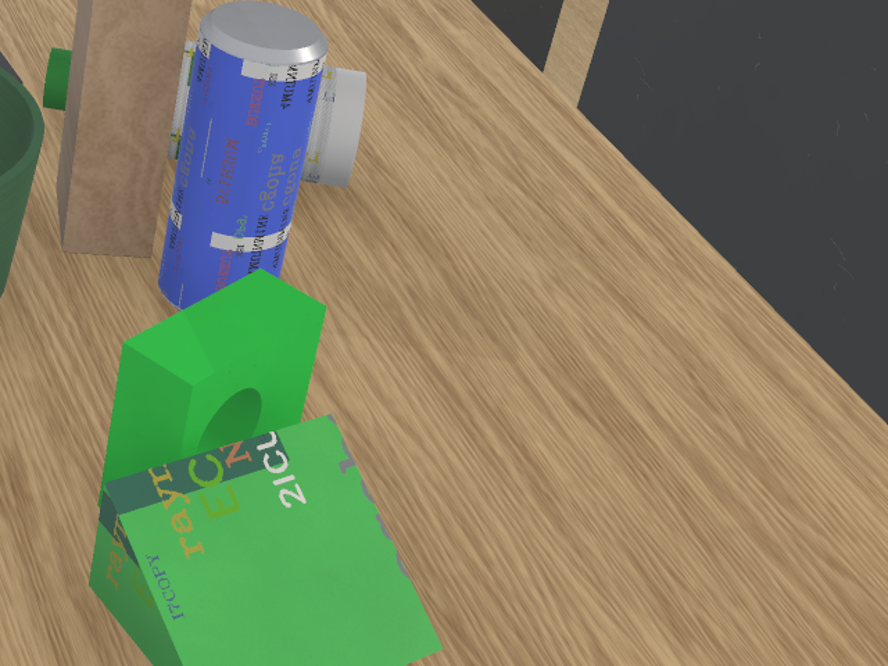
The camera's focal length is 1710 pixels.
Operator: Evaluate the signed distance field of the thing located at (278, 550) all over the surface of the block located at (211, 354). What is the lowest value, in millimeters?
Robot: 4 mm
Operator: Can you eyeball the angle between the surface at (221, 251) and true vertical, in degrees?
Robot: 0°
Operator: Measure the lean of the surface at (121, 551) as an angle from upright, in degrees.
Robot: 0°
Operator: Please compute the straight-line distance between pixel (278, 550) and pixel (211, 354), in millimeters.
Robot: 72 mm
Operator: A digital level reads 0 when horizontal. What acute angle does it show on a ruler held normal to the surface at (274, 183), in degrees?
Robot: 0°
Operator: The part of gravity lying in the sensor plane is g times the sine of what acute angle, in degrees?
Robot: 58°
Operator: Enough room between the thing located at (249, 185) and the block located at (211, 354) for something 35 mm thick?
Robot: yes
